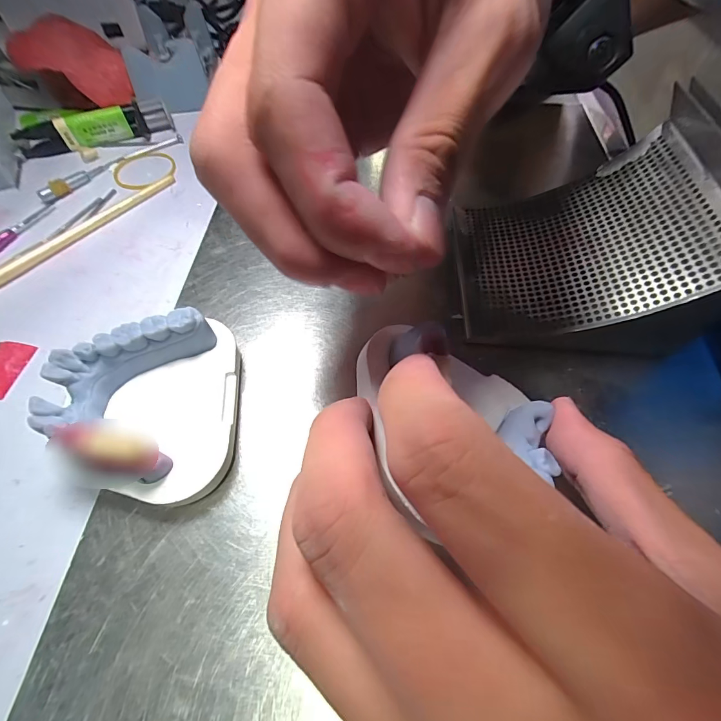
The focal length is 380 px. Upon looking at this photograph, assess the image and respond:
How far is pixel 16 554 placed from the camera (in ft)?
0.445

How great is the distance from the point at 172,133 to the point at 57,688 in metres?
0.322

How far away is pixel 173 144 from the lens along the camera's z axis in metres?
0.275

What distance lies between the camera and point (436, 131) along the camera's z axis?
0.093m

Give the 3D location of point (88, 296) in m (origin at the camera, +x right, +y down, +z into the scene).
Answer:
(-0.144, -0.034, 0.199)

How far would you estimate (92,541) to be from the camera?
0.448 ft

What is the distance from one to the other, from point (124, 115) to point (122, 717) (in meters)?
0.333

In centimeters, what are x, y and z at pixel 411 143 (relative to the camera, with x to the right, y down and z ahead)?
(1.3, -5.3, 9.2)

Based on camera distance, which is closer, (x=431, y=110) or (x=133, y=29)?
(x=431, y=110)

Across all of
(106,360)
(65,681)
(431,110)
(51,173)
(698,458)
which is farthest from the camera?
(51,173)

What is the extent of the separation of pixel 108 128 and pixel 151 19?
0.130 metres

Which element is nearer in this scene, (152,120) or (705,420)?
(705,420)

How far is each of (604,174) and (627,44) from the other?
5.8 centimetres

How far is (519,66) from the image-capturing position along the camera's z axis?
0.099 metres

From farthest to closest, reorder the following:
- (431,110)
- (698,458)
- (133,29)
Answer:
(133,29) → (698,458) → (431,110)

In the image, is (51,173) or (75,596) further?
(51,173)

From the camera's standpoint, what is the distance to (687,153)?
16.6 cm

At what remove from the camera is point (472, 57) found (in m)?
0.094

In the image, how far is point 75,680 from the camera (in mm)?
116

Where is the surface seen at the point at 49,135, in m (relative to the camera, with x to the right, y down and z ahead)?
(-0.211, -0.153, 0.256)

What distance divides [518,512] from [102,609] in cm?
14.5

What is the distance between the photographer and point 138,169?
0.847 feet

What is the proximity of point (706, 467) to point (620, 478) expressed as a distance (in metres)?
0.137
